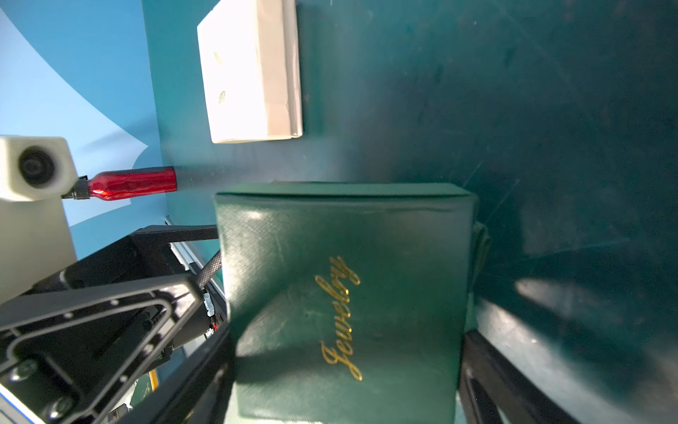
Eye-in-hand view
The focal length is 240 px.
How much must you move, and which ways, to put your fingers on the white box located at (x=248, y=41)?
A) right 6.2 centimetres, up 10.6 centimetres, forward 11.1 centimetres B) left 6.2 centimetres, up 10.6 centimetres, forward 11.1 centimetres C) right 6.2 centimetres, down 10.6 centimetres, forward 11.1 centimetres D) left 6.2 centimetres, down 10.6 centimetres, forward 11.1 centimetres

B) left 6.2 centimetres, up 10.6 centimetres, forward 11.1 centimetres

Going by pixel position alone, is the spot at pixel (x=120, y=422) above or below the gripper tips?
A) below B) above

A) below

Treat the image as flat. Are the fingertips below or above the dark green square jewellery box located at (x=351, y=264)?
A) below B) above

A) below

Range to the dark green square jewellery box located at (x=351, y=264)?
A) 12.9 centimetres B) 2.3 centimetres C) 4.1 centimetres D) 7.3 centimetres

D) 7.3 centimetres

